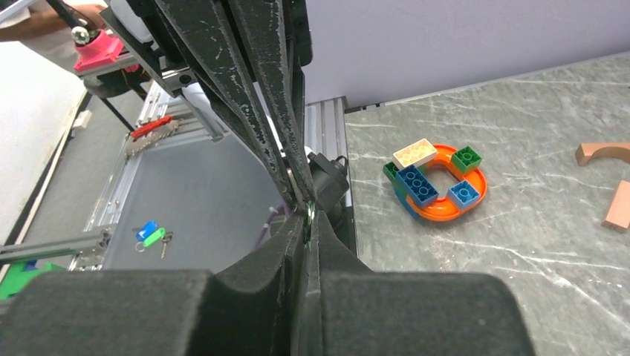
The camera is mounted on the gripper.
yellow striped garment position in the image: can't see any yellow striped garment
depth to the spot at pixel 133,194: 72 cm
the spot at pixel 593,106 depth: 55 cm
